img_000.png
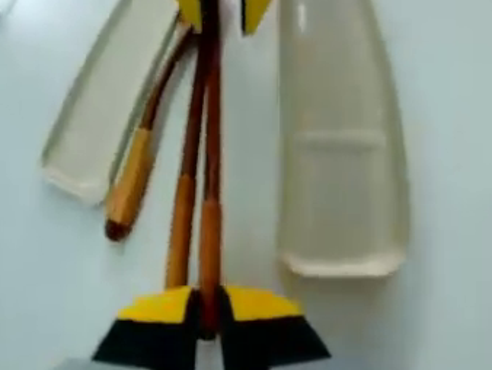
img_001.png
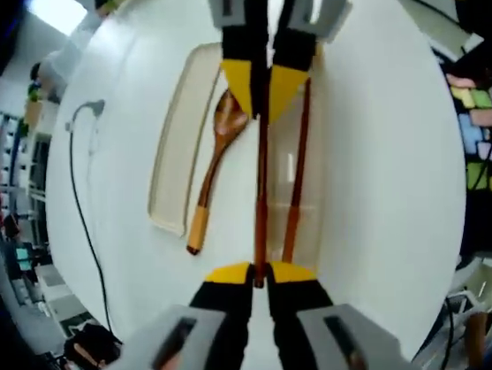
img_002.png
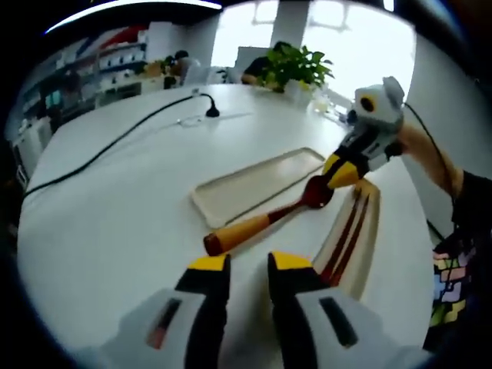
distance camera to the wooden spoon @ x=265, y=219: 0.144 metres
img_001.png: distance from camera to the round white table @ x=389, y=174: 0.137 metres
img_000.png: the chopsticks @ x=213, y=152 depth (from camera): 0.138 metres
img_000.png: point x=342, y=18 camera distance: 0.153 metres
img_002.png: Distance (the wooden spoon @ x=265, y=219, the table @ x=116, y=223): 0.153 metres
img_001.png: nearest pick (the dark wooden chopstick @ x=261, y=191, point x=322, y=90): the dark wooden chopstick @ x=261, y=191
